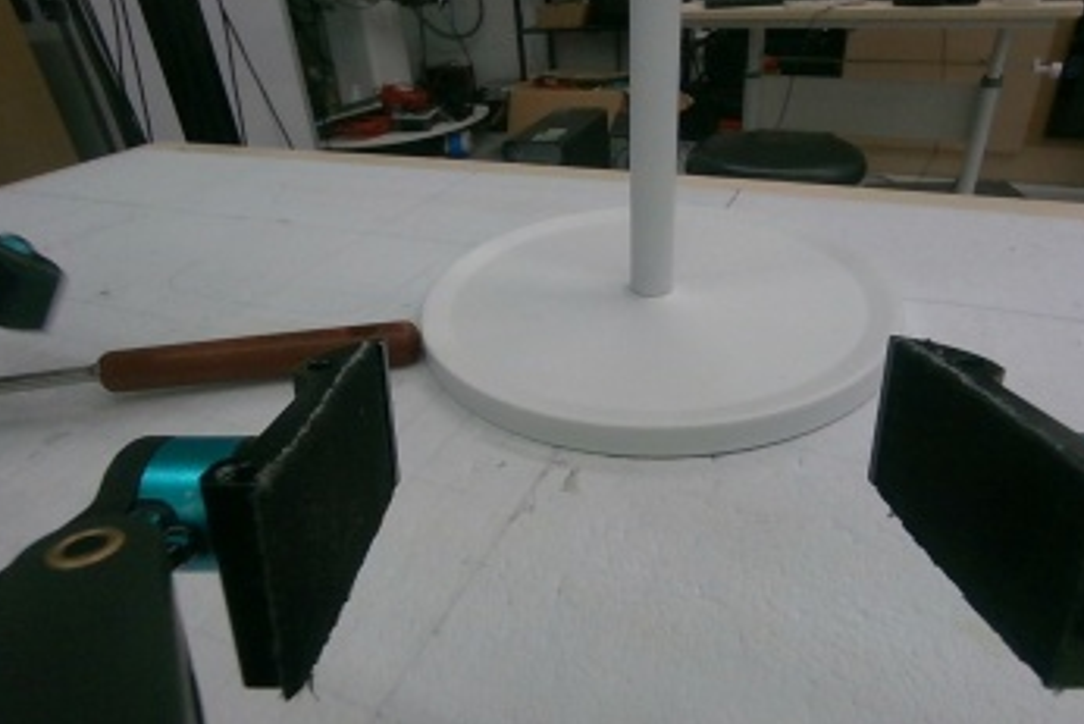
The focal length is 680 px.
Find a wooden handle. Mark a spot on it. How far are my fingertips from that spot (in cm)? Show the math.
Where the fingertips would meet: at (617, 393), depth ≈ 11.2 cm
Wooden handle: at (258, 358), depth ≈ 27.3 cm
Ahead = object depth - fingertip depth = 27.3 - 11.2 = 16.1 cm
Right of the fingertips ≈ -13.1 cm
Down from the fingertips ≈ -0.4 cm
Distance = sqrt(ahead^2 + right^2 + down^2) = sqrt(16.1^2 + (-13.1)^2 + (-0.4)^2) = 20.8 cm
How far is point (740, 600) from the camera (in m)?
0.177
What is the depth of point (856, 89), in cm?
177.9
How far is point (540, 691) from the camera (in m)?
0.159
